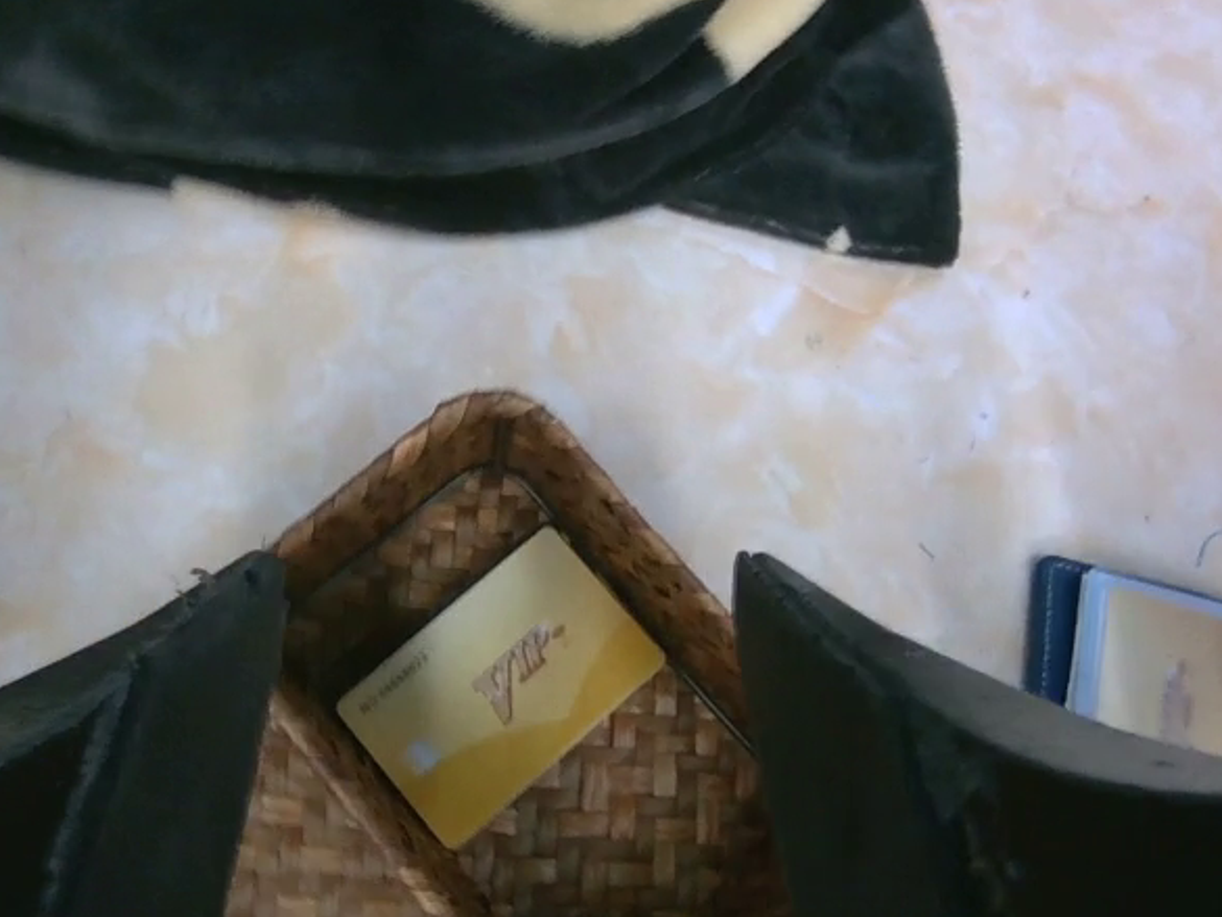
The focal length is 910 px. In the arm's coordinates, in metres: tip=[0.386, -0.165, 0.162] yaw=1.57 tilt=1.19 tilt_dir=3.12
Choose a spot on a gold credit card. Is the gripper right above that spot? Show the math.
Gold credit card: pixel (525, 665)
Spot straight below the gripper: (477, 654)
Offset right in the image ~ 0.015 m
Offset up in the image ~ -0.003 m
Image right, in the arm's axes = (cos(yaw), sin(yaw)) = (cos(1.57), sin(1.57)) = (0.001, 1.000)
Image up, in the arm's axes = (-sin(yaw), cos(yaw)) = (-1.000, 0.001)
Move = offset right * image right + offset up * image up = 0.015 * (0.001, 1.000) + (-0.003) * (-1.000, 0.001) = (0.003, 0.015) m
New position = tip + move = (0.386, -0.165) + (0.003, 0.015) = (0.389, -0.150) m
Distance to move = sqrt(0.003**2 + 0.015**2) = 0.015 m
Lined up (within 0.02 m)? 0.015 < 0.02, so yes
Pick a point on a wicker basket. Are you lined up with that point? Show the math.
Wicker basket: pixel (617, 865)
Spot straight below the gripper: (477, 654)
Offset right in the image ~ 0.044 m
Offset up in the image ~ -0.061 m
Image right, in the arm's axes = (cos(yaw), sin(yaw)) = (cos(1.57), sin(1.57)) = (0.001, 1.000)
Image up, in the arm's axes = (-sin(yaw), cos(yaw)) = (-1.000, 0.001)
Move = offset right * image right + offset up * image up = 0.044 * (0.001, 1.000) + (-0.061) * (-1.000, 0.001) = (0.061, 0.044) m
New position = tip + move = (0.386, -0.165) + (0.061, 0.044) = (0.447, -0.121) m
Distance to move = sqrt(0.061**2 + 0.044**2) = 0.075 m
Lined up (within 0.02 m)? 0.075 >= 0.02, so no
